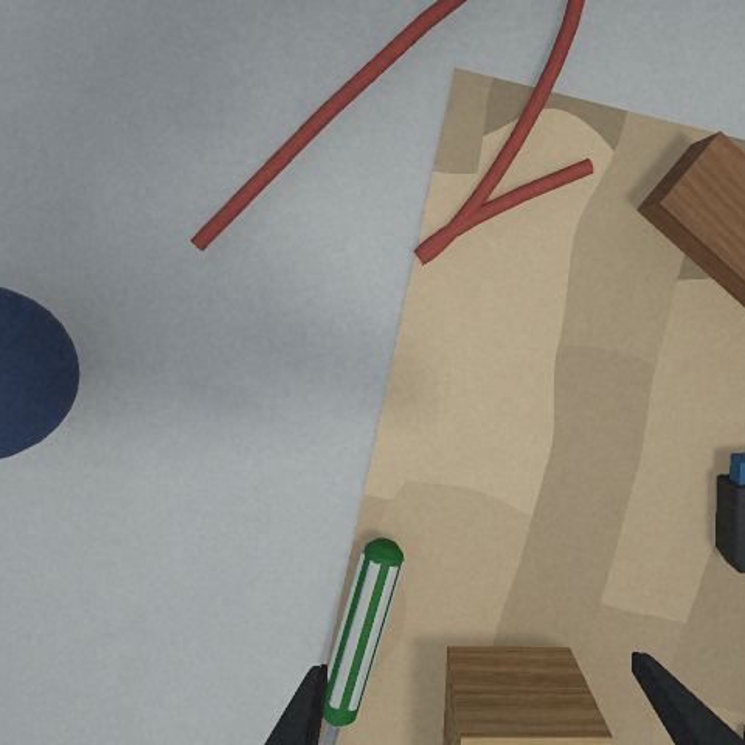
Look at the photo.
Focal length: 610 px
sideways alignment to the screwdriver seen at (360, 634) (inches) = 1.1 to the left
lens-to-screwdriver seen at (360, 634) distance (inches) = 8.9
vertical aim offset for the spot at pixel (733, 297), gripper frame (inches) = 2.5 up
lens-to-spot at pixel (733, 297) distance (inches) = 9.0
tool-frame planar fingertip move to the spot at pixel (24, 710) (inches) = 6.5 to the left, 3.9 down
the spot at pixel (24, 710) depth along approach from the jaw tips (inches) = 4.8
